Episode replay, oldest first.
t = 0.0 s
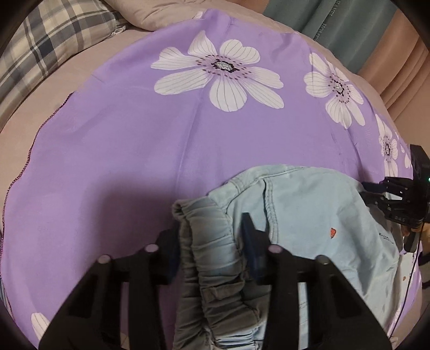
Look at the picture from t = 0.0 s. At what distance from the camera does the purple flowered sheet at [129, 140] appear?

Approximately 5.4 inches.

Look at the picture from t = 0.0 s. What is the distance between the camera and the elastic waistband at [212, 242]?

The depth is 3.8 inches.

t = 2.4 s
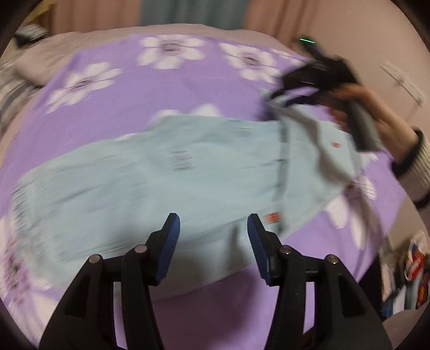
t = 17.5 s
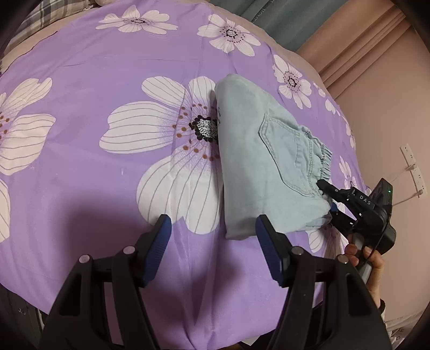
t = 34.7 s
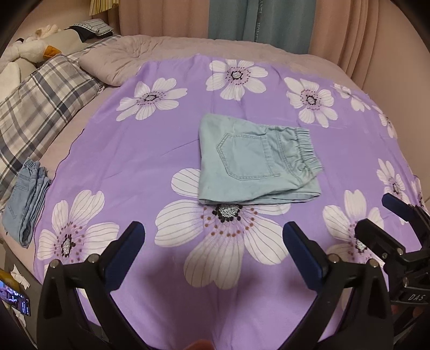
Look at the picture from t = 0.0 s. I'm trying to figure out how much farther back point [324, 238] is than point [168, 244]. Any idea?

My estimate is 2.0 inches.

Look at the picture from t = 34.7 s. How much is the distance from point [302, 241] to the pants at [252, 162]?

They're about 9.0 inches apart.

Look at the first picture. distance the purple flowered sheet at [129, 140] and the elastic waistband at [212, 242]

Approximately 4.6 inches.

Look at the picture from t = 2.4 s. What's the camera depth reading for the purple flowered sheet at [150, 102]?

I'd say 10.9 inches.

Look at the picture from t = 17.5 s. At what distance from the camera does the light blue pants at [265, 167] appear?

Its depth is about 6.2 inches.

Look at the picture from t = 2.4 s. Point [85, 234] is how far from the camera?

The camera is 4.7 inches from point [85, 234].

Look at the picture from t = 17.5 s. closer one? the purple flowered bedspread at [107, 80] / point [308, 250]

The purple flowered bedspread at [107, 80] is closer to the camera.

